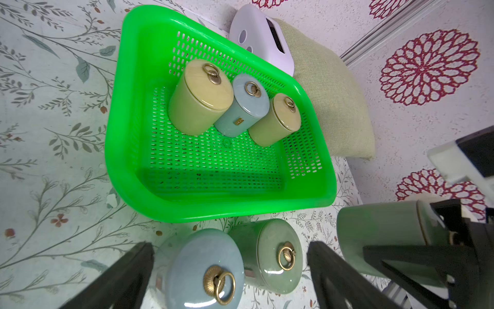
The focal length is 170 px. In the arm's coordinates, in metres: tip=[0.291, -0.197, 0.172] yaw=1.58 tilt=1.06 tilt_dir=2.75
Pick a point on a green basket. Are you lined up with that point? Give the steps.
Green basket: pixel (181, 177)
Going straight down, the gripper lands at: (183, 249)
Gap right in the picture ≈ 0.012 m
Gap up in the picture ≈ 0.090 m
Picture right, in the arm's axes = (cos(yaw), sin(yaw)) = (cos(1.58), sin(1.58)) = (-0.009, 1.000)
Picture up, in the arm's axes = (-sin(yaw), cos(yaw)) = (-1.000, -0.009)
Move = gap right × picture right + gap up × picture up = 0.012 × (-0.009, 1.000) + 0.090 × (-1.000, -0.009) = (-0.090, 0.011) m
Target = tip + move = (0.291, -0.197) + (-0.090, 0.011) = (0.201, -0.186) m
Distance to move = √((-0.090)² + 0.011²) = 0.091 m
Lined up (within 0.02 m)? 0.091 ≥ 0.02, so no
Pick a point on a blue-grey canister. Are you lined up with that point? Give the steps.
Blue-grey canister: pixel (196, 278)
Going straight down, the gripper lands at: (183, 249)
Gap right in the picture ≈ 0.012 m
Gap up in the picture ≈ -0.021 m
Picture right, in the arm's axes = (cos(yaw), sin(yaw)) = (cos(1.58), sin(1.58)) = (-0.009, 1.000)
Picture up, in the arm's axes = (-sin(yaw), cos(yaw)) = (-1.000, -0.009)
Move = gap right × picture right + gap up × picture up = 0.012 × (-0.009, 1.000) + (-0.021) × (-1.000, -0.009) = (0.021, 0.012) m
Target = tip + move = (0.291, -0.197) + (0.021, 0.012) = (0.312, -0.185) m
Distance to move = √(0.021² + 0.012²) = 0.024 m
Lined up (within 0.02 m)? 0.024 ≥ 0.02, so no
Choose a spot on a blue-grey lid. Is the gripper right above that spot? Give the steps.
Blue-grey lid: pixel (253, 104)
Going straight down, the gripper lands at: (183, 249)
Gap right in the picture ≈ 0.087 m
Gap up in the picture ≈ 0.193 m
Picture right, in the arm's axes = (cos(yaw), sin(yaw)) = (cos(1.58), sin(1.58)) = (-0.009, 1.000)
Picture up, in the arm's axes = (-sin(yaw), cos(yaw)) = (-1.000, -0.009)
Move = gap right × picture right + gap up × picture up = 0.087 × (-0.009, 1.000) + 0.193 × (-1.000, -0.009) = (-0.194, 0.085) m
Target = tip + move = (0.291, -0.197) + (-0.194, 0.085) = (0.097, -0.112) m
Distance to move = √((-0.194)² + 0.085²) = 0.212 m
Lined up (within 0.02 m)? 0.212 ≥ 0.02, so no
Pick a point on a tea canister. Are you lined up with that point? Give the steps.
Tea canister: pixel (201, 99)
Going straight down, the gripper lands at: (183, 249)
Gap right in the picture ≈ 0.001 m
Gap up in the picture ≈ 0.163 m
Picture right, in the arm's axes = (cos(yaw), sin(yaw)) = (cos(1.58), sin(1.58)) = (-0.009, 1.000)
Picture up, in the arm's axes = (-sin(yaw), cos(yaw)) = (-1.000, -0.009)
Move = gap right × picture right + gap up × picture up = 0.001 × (-0.009, 1.000) + 0.163 × (-1.000, -0.009) = (-0.163, 0.000) m
Target = tip + move = (0.291, -0.197) + (-0.163, 0.000) = (0.128, -0.197) m
Distance to move = √((-0.163)² + 0.000²) = 0.163 m
Lined up (within 0.02 m)? 0.163 ≥ 0.02, so no
